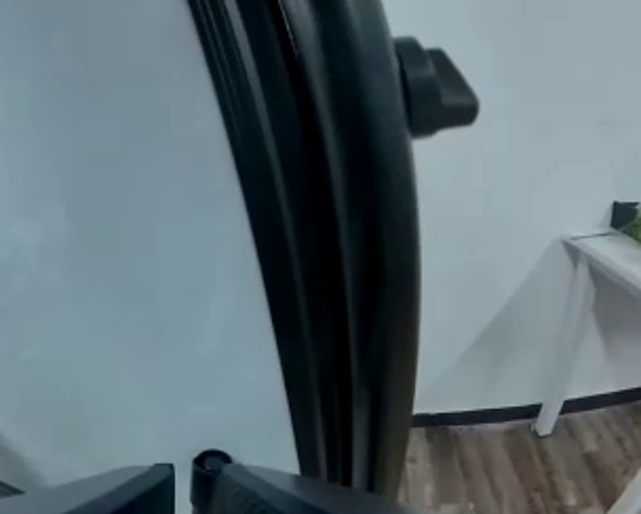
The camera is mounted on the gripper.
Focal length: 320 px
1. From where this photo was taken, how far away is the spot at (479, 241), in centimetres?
100.4
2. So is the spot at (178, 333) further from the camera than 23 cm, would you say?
No.
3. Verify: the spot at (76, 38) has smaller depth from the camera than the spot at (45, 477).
Yes.
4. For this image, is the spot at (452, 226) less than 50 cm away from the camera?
No.
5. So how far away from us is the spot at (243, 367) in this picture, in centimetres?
11.1
